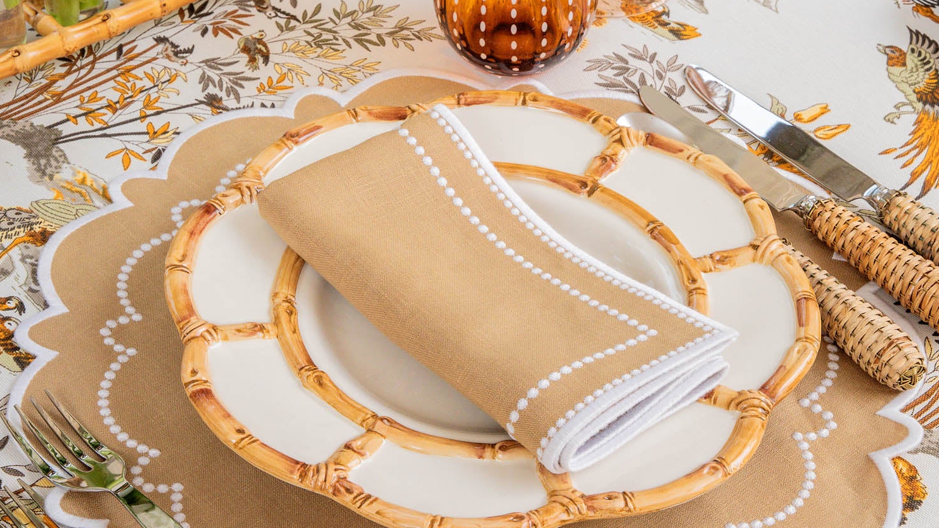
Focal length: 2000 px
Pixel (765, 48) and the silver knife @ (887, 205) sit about 17 centimetres from each other.
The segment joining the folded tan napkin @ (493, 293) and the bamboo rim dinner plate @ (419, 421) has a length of 6 centimetres.
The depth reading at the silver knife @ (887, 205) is 97 centimetres.
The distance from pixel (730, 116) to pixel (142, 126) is 31 centimetres.
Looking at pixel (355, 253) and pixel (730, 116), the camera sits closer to pixel (355, 253).
